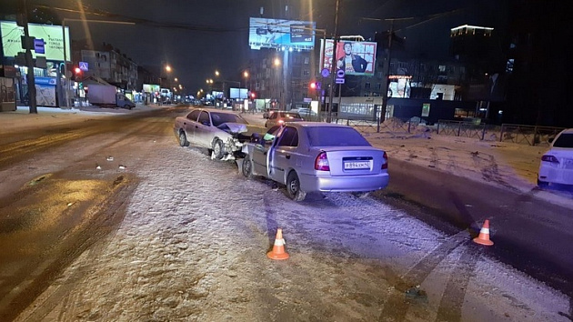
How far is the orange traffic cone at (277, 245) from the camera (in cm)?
427.0
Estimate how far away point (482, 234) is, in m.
5.12
